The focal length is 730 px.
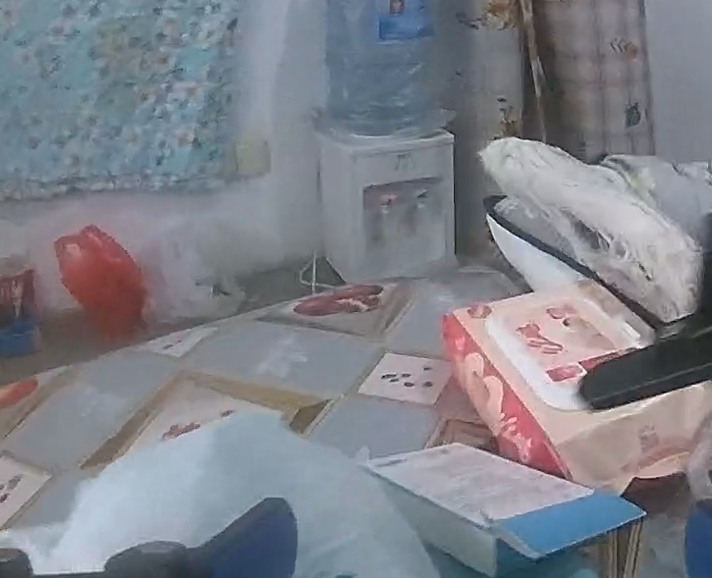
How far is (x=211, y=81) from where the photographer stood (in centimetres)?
170.4

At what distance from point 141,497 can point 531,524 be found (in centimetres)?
15.3

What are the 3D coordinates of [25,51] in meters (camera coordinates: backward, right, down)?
(-1.543, -0.796, -0.556)

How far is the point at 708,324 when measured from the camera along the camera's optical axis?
179 millimetres

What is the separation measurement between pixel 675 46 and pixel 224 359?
1.862m

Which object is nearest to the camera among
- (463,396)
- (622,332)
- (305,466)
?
(305,466)

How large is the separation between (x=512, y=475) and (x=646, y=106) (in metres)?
1.685

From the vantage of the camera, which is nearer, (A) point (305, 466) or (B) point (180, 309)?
(A) point (305, 466)

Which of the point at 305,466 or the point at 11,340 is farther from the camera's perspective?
the point at 11,340

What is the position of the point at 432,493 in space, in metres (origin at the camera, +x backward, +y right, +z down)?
(-0.306, 0.032, 0.087)

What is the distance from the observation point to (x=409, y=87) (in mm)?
1629

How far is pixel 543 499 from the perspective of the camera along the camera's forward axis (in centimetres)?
30.6

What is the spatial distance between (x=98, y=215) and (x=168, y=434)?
55.10 inches

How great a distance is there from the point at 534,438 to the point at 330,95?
1466mm

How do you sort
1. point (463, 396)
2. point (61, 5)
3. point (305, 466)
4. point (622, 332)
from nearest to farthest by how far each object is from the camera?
1. point (305, 466)
2. point (622, 332)
3. point (463, 396)
4. point (61, 5)

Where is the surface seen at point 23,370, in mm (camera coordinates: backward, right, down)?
(-1611, -798, 177)

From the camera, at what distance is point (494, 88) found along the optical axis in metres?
1.713

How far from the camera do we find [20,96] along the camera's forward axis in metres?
1.579

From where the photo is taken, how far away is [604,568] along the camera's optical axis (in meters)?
0.324

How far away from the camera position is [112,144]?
1690mm

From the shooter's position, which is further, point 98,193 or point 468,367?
point 98,193

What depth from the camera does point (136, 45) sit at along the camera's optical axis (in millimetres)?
1621

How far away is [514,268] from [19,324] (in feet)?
4.781
